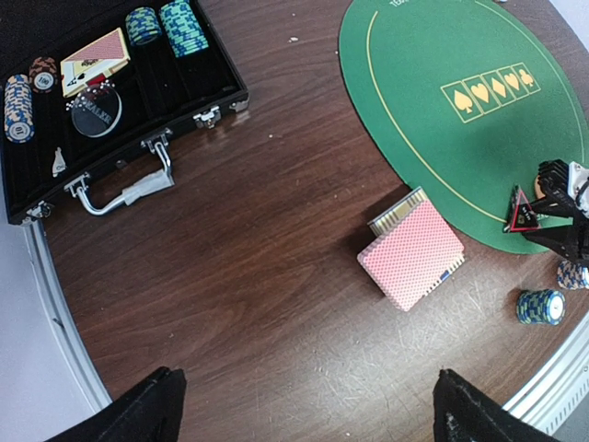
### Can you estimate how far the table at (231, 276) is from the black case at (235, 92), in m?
0.177 metres

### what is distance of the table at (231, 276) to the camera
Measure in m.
0.282 metres

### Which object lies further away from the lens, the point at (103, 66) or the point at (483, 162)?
the point at (483, 162)

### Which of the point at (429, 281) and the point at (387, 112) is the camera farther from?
the point at (387, 112)

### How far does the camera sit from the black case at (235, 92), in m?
0.277 metres

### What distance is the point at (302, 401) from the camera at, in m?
0.270 metres

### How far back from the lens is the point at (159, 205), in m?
0.284 metres

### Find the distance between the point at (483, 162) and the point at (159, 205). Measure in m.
0.373 metres

